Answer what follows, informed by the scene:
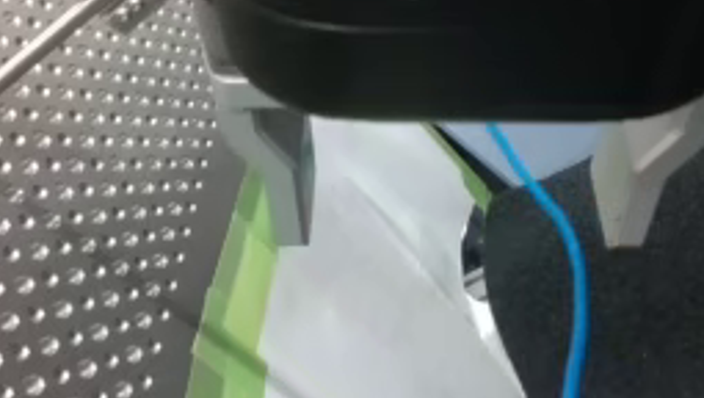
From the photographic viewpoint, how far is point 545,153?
41.16 inches

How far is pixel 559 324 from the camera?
30.93 inches

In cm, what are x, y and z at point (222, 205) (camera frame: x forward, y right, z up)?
(50.8, -7.8, -0.4)

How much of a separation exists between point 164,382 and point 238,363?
5.6 centimetres

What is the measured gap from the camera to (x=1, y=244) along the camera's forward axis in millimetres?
366

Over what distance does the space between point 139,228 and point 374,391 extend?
0.670 ft

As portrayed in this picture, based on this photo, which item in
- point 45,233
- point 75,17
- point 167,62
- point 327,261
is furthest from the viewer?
point 327,261

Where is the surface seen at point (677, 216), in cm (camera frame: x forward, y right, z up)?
(75.1, 29.6, -1.6)

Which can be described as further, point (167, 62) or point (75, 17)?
point (167, 62)

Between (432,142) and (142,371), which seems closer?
(142,371)

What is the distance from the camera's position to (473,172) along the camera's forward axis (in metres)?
0.949

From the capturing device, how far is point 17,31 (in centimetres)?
43.9

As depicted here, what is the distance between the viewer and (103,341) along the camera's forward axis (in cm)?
38.5

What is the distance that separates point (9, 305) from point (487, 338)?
1.751 feet

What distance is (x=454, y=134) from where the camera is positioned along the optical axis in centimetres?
93.2

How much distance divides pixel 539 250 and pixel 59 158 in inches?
21.01

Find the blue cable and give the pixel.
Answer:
[581, 291]

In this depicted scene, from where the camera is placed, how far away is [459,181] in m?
0.909
